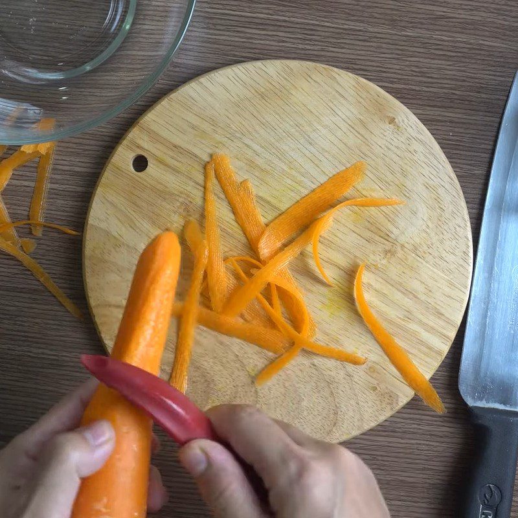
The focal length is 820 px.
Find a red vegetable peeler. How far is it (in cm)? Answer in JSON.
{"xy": [153, 398], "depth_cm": 45.7}
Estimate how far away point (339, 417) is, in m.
0.573
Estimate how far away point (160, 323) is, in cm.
48.9
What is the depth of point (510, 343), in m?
0.577
